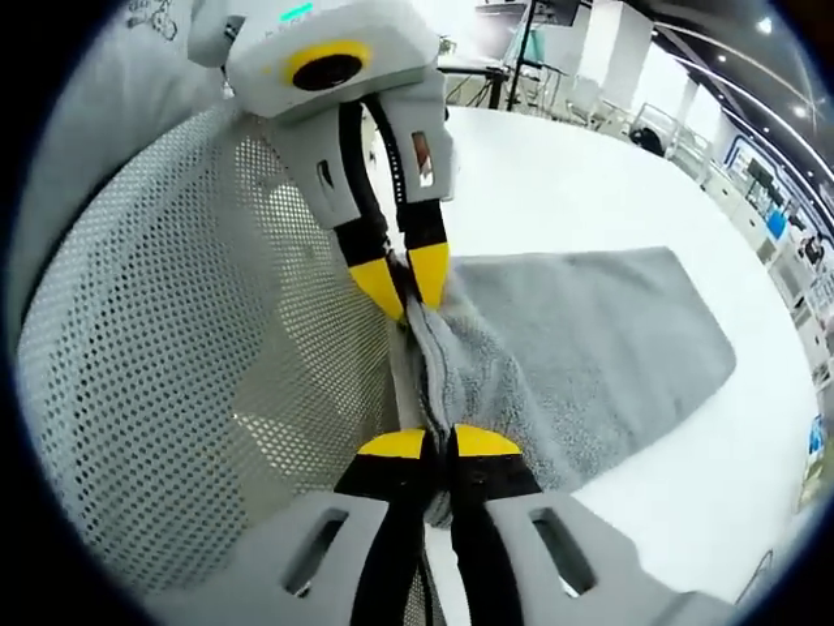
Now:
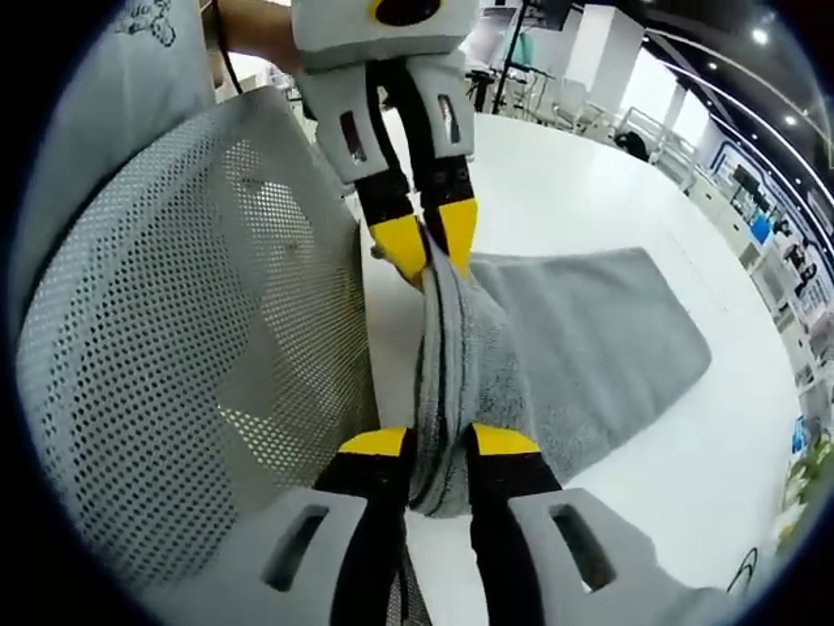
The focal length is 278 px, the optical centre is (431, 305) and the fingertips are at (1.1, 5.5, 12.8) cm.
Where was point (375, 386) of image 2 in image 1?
[395, 388]
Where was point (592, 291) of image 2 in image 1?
[615, 289]
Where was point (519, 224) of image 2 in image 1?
[538, 222]
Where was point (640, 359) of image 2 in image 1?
[661, 360]
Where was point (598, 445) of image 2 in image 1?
[619, 447]
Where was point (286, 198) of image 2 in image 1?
[298, 202]
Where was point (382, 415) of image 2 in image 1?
[401, 416]
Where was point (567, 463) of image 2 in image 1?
[587, 464]
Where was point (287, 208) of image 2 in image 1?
[300, 211]
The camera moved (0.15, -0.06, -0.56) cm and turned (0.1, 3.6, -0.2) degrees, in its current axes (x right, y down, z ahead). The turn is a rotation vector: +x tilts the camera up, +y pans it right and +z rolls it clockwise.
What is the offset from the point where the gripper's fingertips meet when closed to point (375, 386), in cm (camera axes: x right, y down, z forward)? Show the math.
In image 1: (395, 388)
Lens distortion: small
Corrected for the turn = (395, 388) rotated by (-0.1, -3.6, 0.2) degrees = (377, 389)
Disparity in y = 389 - 386 = 3 px, too small to triangulate
Estimated depth ≈ 17.4 cm
Right of the camera ≈ -3.6 cm
Down from the camera ≈ 5.3 cm
Offset = (right, down, depth) - fingertips = (-3.6, 5.3, 17.4) - (1.1, 5.5, 12.8) = (-4.7, -0.2, 4.6) cm
Would closing now pinch that exact spot? no
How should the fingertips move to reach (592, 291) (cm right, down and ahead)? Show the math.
In image 1: (615, 289)
Lens distortion: too large to triangulate
Estimated depth ≈ 24.7 cm
Right of the camera ≈ 16.2 cm
Down from the camera ≈ -1.4 cm
Offset = (right, down, depth) - fingertips = (16.2, -1.4, 24.7) - (1.1, 5.5, 12.8) = (15.1, -6.9, 11.9) cm
Would closing now pinch that exact spot? no
